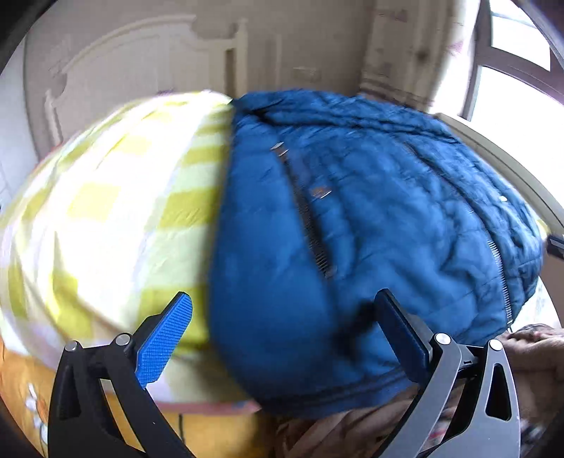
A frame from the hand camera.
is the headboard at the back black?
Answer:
No, the headboard is white.
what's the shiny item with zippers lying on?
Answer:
the bed
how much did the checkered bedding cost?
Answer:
I can't tell its price from a photo.
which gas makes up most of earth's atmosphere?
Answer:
nitrogen
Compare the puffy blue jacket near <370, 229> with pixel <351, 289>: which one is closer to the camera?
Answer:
pixel <351, 289>
